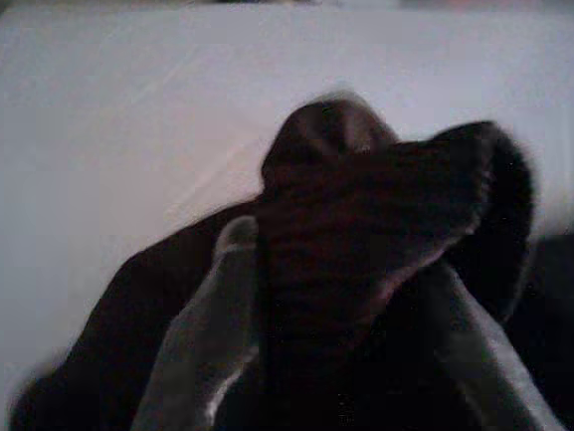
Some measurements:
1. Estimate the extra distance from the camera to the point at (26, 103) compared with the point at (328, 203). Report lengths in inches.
approx. 10.0 inches
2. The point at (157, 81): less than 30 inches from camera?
yes
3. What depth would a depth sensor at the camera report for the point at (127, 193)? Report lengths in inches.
approx. 10.0 inches
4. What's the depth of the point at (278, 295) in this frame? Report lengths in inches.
approx. 3.0 inches
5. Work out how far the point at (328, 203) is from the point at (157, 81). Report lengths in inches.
approx. 13.5 inches
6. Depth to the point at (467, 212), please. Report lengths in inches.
approx. 2.5 inches
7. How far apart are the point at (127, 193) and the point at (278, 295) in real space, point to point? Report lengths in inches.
approx. 8.1 inches
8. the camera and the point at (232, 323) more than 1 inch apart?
yes
